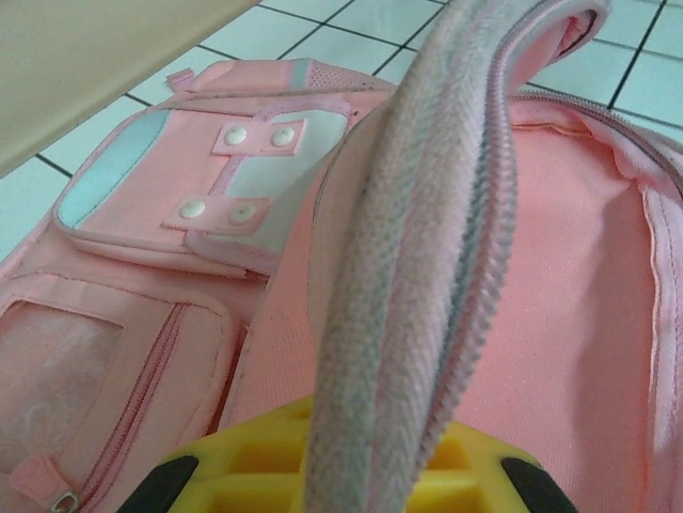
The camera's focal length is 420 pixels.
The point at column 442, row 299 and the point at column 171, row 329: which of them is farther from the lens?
Looks like the point at column 171, row 329.
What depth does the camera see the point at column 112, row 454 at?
That's 19.9 centimeters.
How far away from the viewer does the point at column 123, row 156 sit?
Depth: 27.7 centimeters.
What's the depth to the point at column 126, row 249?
That's 23.6 centimeters.
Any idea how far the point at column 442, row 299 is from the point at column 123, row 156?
Roughly 27.6 centimeters in a straight line.
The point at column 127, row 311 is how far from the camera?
Approximately 23.9 centimeters.
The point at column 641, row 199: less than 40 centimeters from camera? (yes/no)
Yes
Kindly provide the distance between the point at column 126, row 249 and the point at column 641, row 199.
The distance is about 26.3 centimeters.
